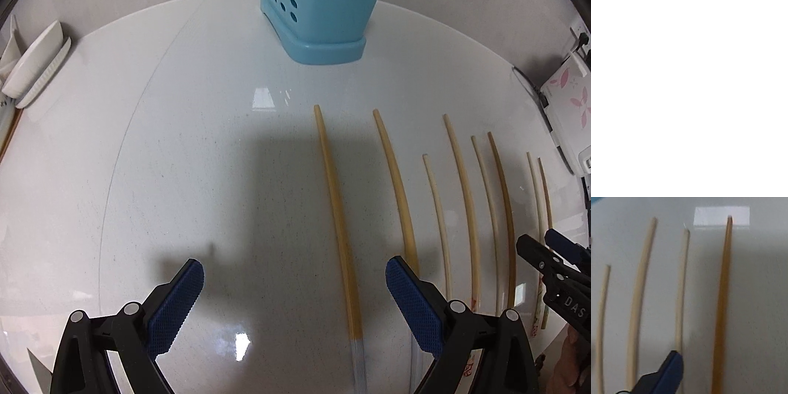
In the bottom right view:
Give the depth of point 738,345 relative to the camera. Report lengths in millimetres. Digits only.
143

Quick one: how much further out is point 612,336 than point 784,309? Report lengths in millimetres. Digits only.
26

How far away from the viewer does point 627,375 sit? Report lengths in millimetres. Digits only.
155

